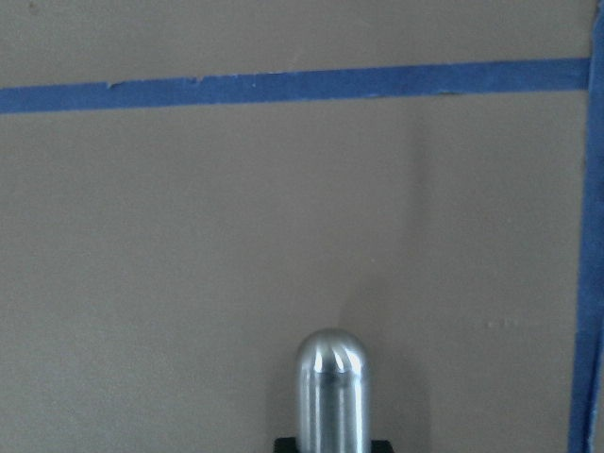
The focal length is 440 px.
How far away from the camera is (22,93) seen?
16.8 cm

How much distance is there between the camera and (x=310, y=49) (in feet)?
0.490

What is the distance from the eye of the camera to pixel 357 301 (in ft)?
0.521

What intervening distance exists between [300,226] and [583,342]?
0.343 ft

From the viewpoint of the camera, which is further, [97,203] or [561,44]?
[97,203]

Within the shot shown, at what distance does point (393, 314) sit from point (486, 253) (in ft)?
0.126

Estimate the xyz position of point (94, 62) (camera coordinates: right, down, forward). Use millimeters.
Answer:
(-77, -61, 162)

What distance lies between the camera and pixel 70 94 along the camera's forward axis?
0.542 feet

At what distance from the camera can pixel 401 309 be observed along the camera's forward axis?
15.7 centimetres

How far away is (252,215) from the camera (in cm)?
16.1

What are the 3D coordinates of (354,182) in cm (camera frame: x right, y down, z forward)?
(1.8, -1.6, 15.3)

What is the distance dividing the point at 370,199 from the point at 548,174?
58 millimetres

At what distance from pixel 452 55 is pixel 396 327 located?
0.310ft

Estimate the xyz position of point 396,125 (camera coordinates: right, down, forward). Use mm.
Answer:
(32, -35, 148)

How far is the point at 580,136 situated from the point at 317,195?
0.087 m

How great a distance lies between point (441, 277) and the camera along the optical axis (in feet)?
0.502

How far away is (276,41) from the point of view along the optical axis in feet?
0.494

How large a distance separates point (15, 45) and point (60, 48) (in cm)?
1.9

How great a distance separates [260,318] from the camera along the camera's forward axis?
165 millimetres

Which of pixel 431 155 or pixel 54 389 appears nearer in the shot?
pixel 431 155

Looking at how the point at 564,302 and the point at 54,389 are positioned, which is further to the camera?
the point at 54,389
